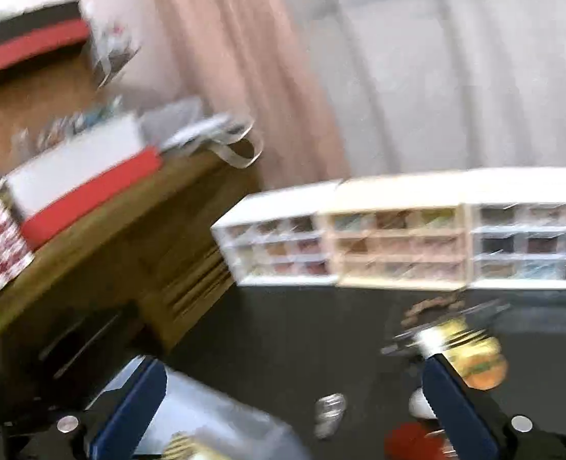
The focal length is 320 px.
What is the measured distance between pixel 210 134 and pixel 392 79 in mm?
500

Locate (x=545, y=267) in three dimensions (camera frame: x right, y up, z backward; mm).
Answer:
(310, -33, -277)

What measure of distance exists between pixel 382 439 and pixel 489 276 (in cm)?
23.7

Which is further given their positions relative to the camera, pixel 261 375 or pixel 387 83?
pixel 387 83

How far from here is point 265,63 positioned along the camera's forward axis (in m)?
0.78

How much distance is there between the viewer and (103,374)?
47.4 cm

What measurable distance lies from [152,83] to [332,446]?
115.4cm

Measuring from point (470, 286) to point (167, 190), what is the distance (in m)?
0.48

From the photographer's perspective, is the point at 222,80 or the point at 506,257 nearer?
the point at 506,257

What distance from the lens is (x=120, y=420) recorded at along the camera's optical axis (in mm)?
66

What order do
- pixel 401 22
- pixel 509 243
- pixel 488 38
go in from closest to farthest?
pixel 509 243, pixel 488 38, pixel 401 22

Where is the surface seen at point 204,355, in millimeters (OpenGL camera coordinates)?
(-110, -169, -400)

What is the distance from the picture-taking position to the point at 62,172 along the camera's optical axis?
1.248 feet

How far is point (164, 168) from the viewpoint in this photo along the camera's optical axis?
52.2 cm

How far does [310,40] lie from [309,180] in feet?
1.40

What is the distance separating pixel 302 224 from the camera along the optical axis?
0.43 metres

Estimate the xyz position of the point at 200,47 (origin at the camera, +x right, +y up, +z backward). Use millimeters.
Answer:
(-225, 501, -734)

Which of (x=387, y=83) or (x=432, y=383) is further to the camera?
(x=387, y=83)

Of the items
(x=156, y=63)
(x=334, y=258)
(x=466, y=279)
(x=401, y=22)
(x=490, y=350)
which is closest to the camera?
(x=490, y=350)

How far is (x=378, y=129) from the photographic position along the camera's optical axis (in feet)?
2.79

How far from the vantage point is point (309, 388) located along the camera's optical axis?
0.30 metres

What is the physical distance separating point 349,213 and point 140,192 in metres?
0.32

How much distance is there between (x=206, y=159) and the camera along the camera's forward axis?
0.61 metres
